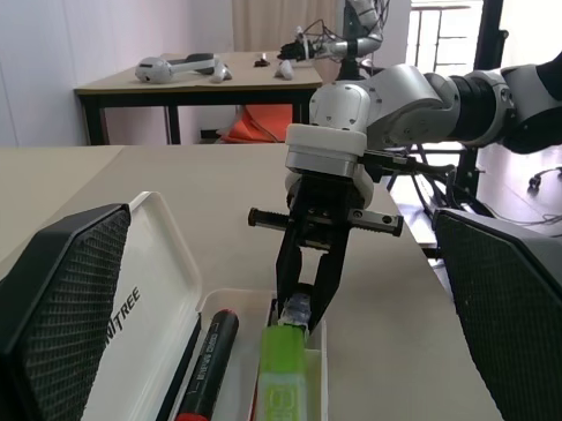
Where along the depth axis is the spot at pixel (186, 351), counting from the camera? ~29 centimetres
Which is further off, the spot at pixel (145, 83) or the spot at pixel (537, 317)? the spot at pixel (145, 83)
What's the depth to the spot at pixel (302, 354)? ~27 centimetres
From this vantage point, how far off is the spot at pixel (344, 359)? ~29 centimetres
